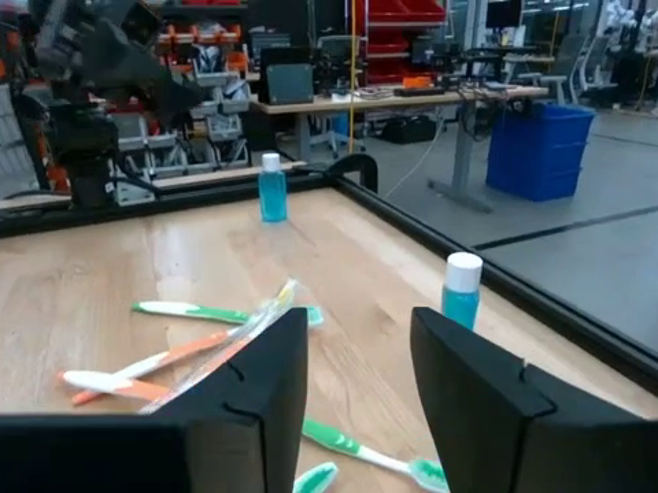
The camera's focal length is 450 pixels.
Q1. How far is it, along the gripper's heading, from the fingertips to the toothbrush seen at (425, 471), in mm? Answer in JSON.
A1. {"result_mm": 91}

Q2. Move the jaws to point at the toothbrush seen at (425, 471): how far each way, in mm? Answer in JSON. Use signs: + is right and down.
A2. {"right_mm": 50, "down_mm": 147}

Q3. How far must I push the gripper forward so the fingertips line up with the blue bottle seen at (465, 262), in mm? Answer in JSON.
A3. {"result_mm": 181}

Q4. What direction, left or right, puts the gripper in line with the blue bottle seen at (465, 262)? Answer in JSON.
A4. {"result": "right"}

